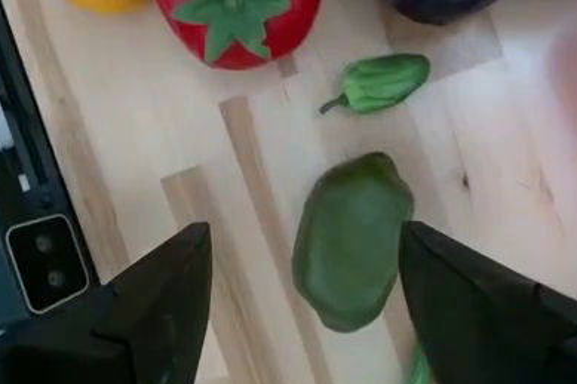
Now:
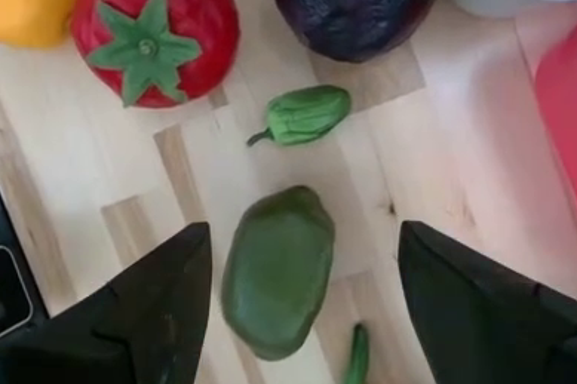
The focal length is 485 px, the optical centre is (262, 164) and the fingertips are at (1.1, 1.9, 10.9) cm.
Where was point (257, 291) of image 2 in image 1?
[332, 258]
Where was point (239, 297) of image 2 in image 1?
[314, 263]
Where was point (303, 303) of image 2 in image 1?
[382, 270]
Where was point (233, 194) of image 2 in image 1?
[302, 164]
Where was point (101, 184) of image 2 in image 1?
[162, 154]
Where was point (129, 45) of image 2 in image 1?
out of view
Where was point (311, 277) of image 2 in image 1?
[389, 245]
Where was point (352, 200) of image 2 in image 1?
[425, 171]
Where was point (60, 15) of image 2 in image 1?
out of view
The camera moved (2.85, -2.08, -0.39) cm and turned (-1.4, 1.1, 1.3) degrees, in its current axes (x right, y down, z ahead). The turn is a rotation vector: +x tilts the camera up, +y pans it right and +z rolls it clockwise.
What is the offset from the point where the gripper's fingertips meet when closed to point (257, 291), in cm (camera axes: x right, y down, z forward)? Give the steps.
Same point in image 1: (332, 258)
Lens distortion: small
Corrected for the turn = (332, 258) rotated by (1.4, -1.1, -1.3) degrees = (324, 244)
Parallax in x = 324 - 257 = 67 px
Pixels from centre = 324 - 262 = 62 px
Depth = (focal length · move right - pixels from centre · move ahead) / parallax = (485 · 2.85 - 62 · (-0.39)) / 67 = (1382.25 - (-24.18)) / 67 = 1406.43 / 67 = 21.0 cm
Right of the camera = (x - centre x) · depth / focal length = (257 - 262) · 21.0 / 485 = -0.2 cm
Down from the camera = (y - centre y) · depth / focal length = (291 - 164) · 21.0 / 485 = 5.5 cm
From the fingertips = (right, down, depth) - fingertips = (-0.2, 5.5, 21.0) - (1.1, 1.9, 10.9) = (-1.3, 3.6, 10.1) cm
Between the fingers? no
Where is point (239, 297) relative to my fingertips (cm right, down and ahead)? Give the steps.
Same point in image 1: (314, 263)
Lens distortion: small
Corrected for the turn = (314, 263) rotated by (1.4, -1.1, -1.3) degrees = (306, 249)
Parallax in x = 306 - 239 = 67 px
Pixels from centre = 306 - 262 = 44 px
Depth = (focal length · move right - pixels from centre · move ahead) / parallax = (485 · 2.85 - 44 · (-0.39)) / 67 = (1382.25 - (-17.16)) / 67 = 1399.41 / 67 = 20.9 cm
Right of the camera = (x - centre x) · depth / focal length = (239 - 262) · 20.9 / 485 = -1.0 cm
Down from the camera = (y - centre y) · depth / focal length = (297 - 164) · 20.9 / 485 = 5.7 cm
From the fingertips = (right, down, depth) - fingertips = (-1.0, 5.7, 20.9) - (1.1, 1.9, 10.9) = (-2.1, 3.8, 10.0) cm
Between the fingers? no
